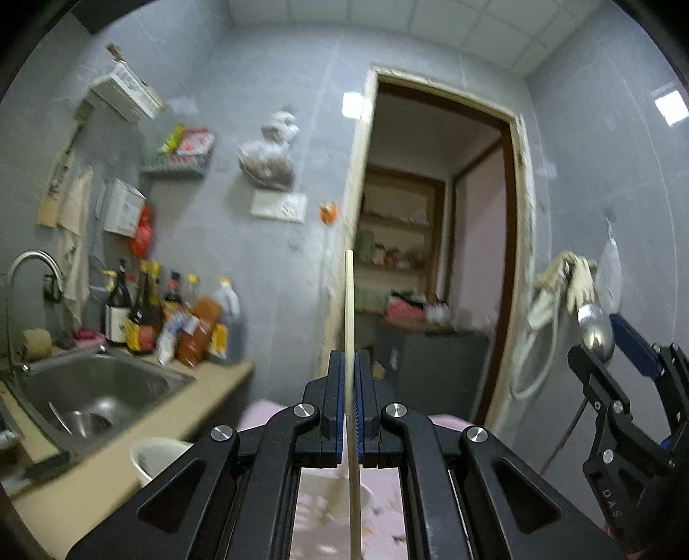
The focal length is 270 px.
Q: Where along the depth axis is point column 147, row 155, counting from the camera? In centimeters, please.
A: 66 centimeters
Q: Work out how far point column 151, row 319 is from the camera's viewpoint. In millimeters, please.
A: 600 millimeters
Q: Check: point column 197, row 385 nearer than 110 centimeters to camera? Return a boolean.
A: true
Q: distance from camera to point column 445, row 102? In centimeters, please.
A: 93 centimeters
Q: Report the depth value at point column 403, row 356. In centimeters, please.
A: 119 centimeters
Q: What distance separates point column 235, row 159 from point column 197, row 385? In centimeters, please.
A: 73 centimeters
